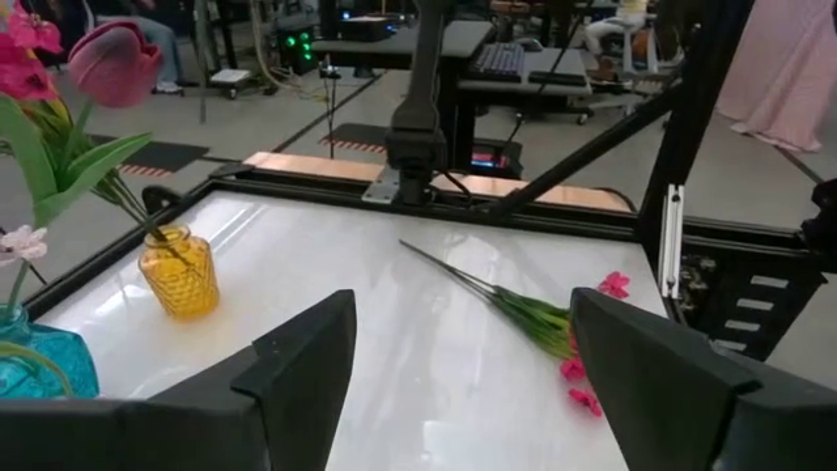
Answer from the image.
What's the approach-axis offset to the leaf near (102, 157) from the fingertips? Roughly is fine.
Answer: 16 cm
the move, not forward, that aims the claw at the leaf near (102, 157)? Roughly is fine.
Answer: Left: 21 cm, up: 1 cm
Is the green leafy flower stem near (542, 319) leftward or rightward of the gripper?
Answer: Right
Gripper-frame vertical error to the green leafy flower stem near (542, 319)? Roughly is fine.
Answer: Down: 19 cm
Report the distance the green leafy flower stem near (542, 319) lies ahead of the fingertips along the gripper's heading. Roughly is fine.
Answer: 32 cm
